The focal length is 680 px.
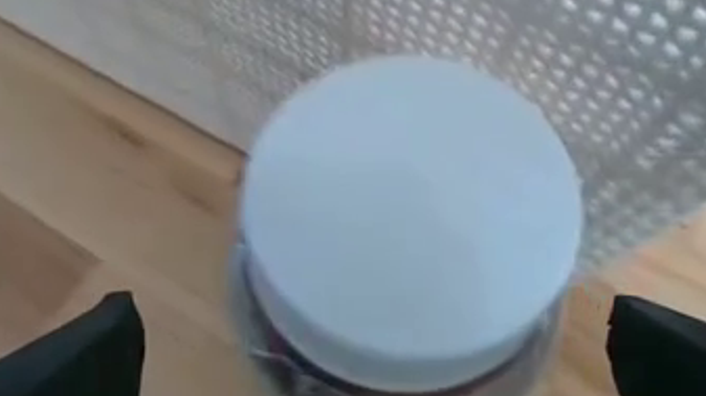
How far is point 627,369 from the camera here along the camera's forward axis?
0.338 ft

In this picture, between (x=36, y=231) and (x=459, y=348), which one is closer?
(x=459, y=348)

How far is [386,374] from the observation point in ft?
0.324

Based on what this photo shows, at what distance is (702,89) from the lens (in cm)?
10.0

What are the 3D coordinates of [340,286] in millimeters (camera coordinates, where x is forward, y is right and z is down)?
(99, -2, 13)

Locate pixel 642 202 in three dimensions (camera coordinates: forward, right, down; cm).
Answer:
(13.4, 5.6, 0.1)

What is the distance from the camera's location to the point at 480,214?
0.340 ft

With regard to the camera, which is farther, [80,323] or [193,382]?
[193,382]

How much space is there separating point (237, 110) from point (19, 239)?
0.288 feet

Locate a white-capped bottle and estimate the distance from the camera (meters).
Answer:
(411, 214), 0.104 meters

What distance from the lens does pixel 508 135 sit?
4.34 inches

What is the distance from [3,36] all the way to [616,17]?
238 mm

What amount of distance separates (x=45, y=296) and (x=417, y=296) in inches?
6.23

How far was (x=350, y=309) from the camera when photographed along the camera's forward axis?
0.318ft

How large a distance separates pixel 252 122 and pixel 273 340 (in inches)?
4.27

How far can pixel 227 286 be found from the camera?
8.50 inches

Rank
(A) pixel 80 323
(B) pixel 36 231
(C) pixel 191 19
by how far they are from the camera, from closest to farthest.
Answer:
(A) pixel 80 323, (C) pixel 191 19, (B) pixel 36 231

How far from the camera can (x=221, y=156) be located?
23.7 cm
